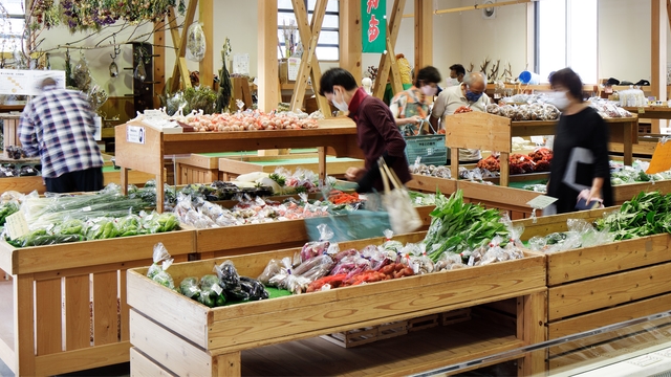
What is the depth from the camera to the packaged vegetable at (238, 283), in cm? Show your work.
Edge pixels: (215, 265), (262, 299)
Real size parallel to the image plane ≈ 24.8 cm
Size in the image = sqrt((262 - 215)^2 + (299 - 265)^2) = 58 px
Focal length ≈ 840 px
Distance = focal length * real size / size in the image = 840 * 24.8 / 58 = 359.2 cm
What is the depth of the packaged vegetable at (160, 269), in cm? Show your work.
Edge pixels: (160, 242), (162, 285)
Real size parallel to the image plane ≈ 18.7 cm
Size in the image = sqrt((162 - 160)^2 + (285 - 242)^2) = 43 px
Distance = focal length * real size / size in the image = 840 * 18.7 / 43 = 365.3 cm
